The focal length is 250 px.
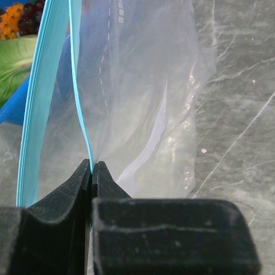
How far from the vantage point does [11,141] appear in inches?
19.67

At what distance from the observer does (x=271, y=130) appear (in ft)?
1.242

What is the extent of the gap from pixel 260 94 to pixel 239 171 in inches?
4.78

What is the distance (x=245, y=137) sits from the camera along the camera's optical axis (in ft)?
1.261

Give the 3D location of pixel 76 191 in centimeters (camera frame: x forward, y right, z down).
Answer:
(9.2, -2.3, 2.0)

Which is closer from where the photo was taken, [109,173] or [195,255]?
[195,255]

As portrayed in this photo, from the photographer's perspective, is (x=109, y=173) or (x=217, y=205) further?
(x=109, y=173)

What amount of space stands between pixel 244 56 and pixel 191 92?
0.318ft

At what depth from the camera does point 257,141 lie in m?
0.379

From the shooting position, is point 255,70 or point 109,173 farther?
point 255,70

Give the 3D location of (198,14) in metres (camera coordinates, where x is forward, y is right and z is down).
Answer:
(0.464, 0.107, -0.222)

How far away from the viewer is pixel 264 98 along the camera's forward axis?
39.4 cm

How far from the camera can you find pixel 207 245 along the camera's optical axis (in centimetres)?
3.2

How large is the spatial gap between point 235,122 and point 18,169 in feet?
1.293

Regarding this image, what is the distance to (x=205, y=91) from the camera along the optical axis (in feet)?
1.378

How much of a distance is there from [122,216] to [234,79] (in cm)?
42.3

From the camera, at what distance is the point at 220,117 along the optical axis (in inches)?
15.81
